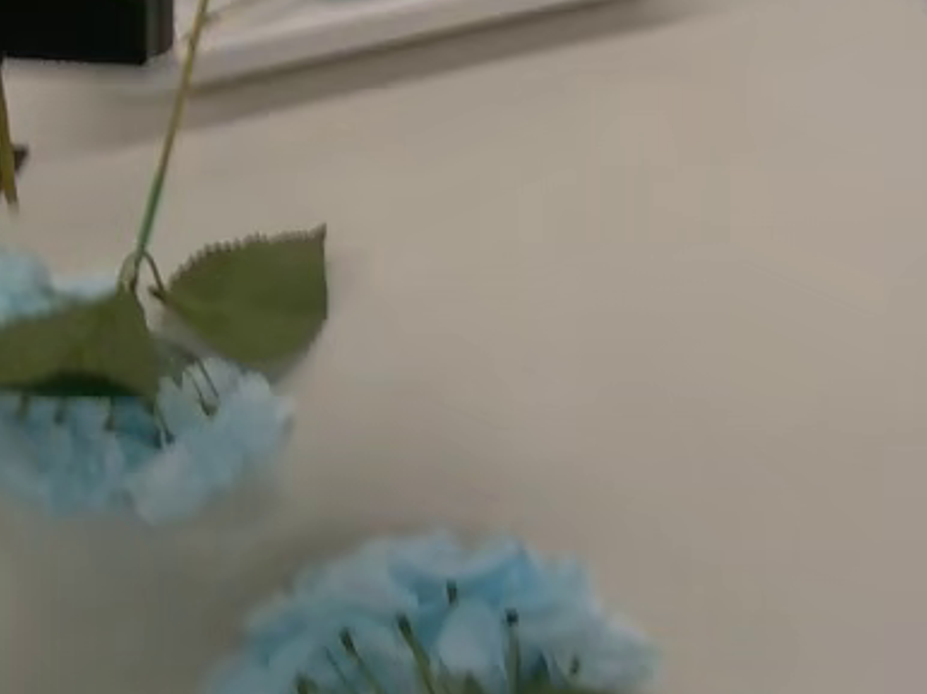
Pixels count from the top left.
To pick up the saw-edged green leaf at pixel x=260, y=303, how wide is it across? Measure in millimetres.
79 millimetres

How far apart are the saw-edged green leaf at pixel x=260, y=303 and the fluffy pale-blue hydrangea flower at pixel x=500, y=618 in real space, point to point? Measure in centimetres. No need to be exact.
24 centimetres

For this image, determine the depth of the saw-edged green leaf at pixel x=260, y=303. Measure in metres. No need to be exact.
0.50 metres

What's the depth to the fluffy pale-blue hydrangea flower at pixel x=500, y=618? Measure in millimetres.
338 millimetres

